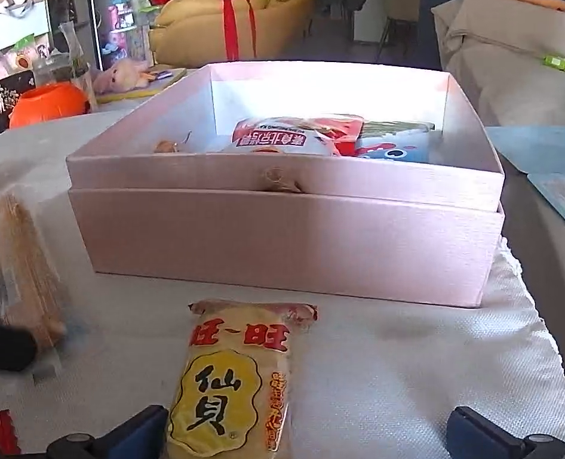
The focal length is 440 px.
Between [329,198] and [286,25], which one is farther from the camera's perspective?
[286,25]

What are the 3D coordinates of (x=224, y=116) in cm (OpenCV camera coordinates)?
(-4.9, -9.5, 36.4)

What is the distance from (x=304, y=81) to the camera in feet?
1.106

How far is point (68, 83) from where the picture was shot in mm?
681

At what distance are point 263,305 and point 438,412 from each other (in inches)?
3.29

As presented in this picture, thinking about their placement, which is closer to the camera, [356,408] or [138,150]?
[356,408]

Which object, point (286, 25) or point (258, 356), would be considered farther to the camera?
point (286, 25)

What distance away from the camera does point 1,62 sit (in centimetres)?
71.4

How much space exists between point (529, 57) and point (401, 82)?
1.275 meters

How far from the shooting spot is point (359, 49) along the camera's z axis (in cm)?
342.1

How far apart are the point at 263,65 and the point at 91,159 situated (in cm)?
19.0

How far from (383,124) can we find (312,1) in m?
1.697

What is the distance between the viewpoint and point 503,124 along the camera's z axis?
73.1cm

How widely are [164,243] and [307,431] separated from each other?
0.357ft

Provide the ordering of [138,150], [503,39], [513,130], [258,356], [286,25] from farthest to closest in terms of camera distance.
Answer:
[286,25]
[503,39]
[513,130]
[138,150]
[258,356]

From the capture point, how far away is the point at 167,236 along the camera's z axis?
20.1 centimetres

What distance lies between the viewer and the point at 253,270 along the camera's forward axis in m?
0.202

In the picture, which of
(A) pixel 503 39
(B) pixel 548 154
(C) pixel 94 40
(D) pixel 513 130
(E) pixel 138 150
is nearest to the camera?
(E) pixel 138 150

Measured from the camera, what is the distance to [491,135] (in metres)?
0.660

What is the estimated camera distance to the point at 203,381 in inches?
5.42

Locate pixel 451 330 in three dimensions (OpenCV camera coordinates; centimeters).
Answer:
(7.2, 4.1, 17.6)

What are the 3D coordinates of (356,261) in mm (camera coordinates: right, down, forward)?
(31, 13, 187)

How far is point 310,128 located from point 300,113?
0.241 ft
